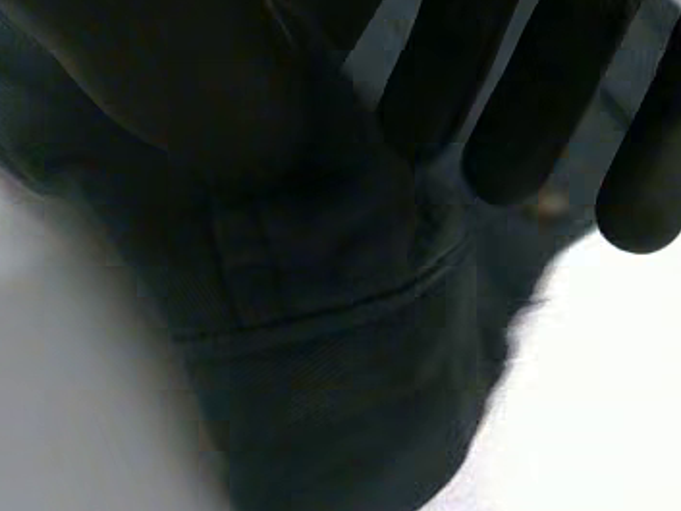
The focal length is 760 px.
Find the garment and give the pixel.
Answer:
[340, 392]

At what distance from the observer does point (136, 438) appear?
0.419 feet

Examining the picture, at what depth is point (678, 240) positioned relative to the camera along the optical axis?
0.910 ft

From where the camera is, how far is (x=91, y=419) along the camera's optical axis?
126 millimetres

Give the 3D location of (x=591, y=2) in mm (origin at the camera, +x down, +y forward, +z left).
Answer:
(-43, 123, -42)

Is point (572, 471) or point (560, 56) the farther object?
point (572, 471)

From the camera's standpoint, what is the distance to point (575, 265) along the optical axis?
0.741 ft

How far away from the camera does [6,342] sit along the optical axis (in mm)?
127

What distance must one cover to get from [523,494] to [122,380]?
88 mm

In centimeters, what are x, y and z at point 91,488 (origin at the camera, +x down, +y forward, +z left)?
(3.5, 12.0, 3.8)

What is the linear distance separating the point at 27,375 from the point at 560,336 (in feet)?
0.44

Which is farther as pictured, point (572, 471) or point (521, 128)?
point (572, 471)

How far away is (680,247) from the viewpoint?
27.5cm

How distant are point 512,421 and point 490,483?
0.02 metres

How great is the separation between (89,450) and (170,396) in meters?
0.02

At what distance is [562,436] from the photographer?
0.591 ft

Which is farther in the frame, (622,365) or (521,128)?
(622,365)

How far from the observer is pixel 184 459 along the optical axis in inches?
5.11
